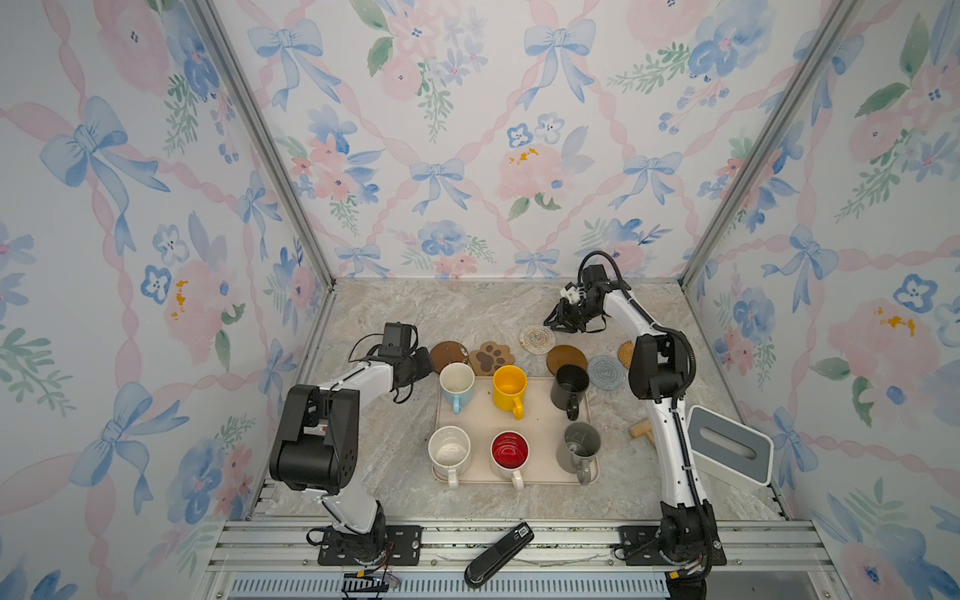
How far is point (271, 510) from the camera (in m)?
0.799
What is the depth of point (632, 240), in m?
1.153
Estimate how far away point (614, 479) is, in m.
0.843
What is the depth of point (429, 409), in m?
0.947
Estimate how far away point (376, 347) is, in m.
0.774
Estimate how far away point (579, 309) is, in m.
0.989
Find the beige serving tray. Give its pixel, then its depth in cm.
(483, 416), 94.0 cm
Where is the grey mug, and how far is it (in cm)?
(578, 443), 87.2 cm
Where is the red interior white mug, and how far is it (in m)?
(510, 450), 0.866 m
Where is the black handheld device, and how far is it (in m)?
(521, 534), 0.736 m
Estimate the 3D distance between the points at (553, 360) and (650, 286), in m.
0.453
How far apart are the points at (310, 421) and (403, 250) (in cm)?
74.7
